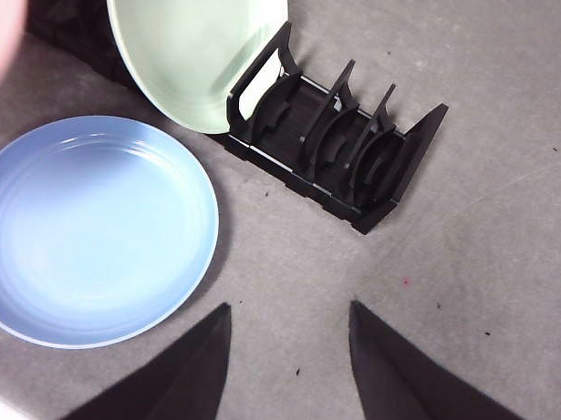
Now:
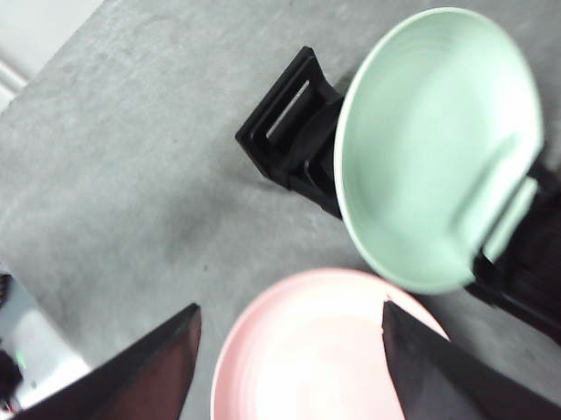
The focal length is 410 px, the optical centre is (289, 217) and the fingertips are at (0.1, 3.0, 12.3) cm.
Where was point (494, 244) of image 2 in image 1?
[247, 104]
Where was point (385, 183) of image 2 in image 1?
[158, 36]
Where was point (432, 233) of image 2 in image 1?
[198, 89]
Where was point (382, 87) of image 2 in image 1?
out of view
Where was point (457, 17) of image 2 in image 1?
out of view
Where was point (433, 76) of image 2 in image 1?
out of view
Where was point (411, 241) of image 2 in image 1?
[179, 90]
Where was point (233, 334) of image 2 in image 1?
out of view
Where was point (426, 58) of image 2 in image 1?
out of view
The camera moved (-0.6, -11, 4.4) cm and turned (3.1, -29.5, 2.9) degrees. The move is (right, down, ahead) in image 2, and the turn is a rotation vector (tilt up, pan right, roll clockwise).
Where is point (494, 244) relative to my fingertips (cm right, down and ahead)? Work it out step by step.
In image 1: (247, 104)
Lens distortion: small
Without the rotation = (247, 104) rotated by (-3.1, 29.5, -2.9) degrees = (462, 117)
Parallax in y = 117 − 244 = -127 px
Pixels from centre = 117 − 217 = -100 px
Depth = (focal length × move down − pixels from centre × move ahead) / parallax = (410 × (-11) − (-100) × 4.4) / (-127) = (-4510 − (-440)) / (-127) = -4070 / (-127) = 32.0 cm
Right of the camera = (x − centre x) × depth / focal length = (494 − 289) × 32.0 / 410 = 16.0 cm
Down from the camera = (y − centre y) × depth / focal length = (244 − 217) × 32.0 / 410 = 2.1 cm
Offset = (right, down, depth) − fingertips = (16.0, 2.1, 32.0) − (0.1, 3.0, 12.3) = (15.9, -0.9, 19.7) cm
If I closed now, would that point be between the fingertips? no
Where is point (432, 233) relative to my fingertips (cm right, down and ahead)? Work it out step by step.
In image 1: (198, 89)
Lens distortion: small
Without the rotation = (198, 89) rotated by (-3.1, 29.5, -2.9) degrees = (408, 111)
Parallax in y = 111 − 233 = -122 px
Pixels from centre = 111 − 217 = -106 px
Depth = (focal length × move down − pixels from centre × move ahead) / parallax = (410 × (-11) − (-106) × 4.4) / (-122) = (-4510 − (-466.4)) / (-122) = -4043.6 / (-122) = 33.1 cm
Right of the camera = (x − centre x) × depth / focal length = (432 − 289) × 33.1 / 410 = 11.5 cm
Down from the camera = (y − centre y) × depth / focal length = (233 − 217) × 33.1 / 410 = 1.3 cm
Offset = (right, down, depth) − fingertips = (11.5, 1.3, 33.1) − (0.1, 3.0, 12.3) = (11.4, -1.7, 20.8) cm
If I closed now, would that point be between the fingertips? no
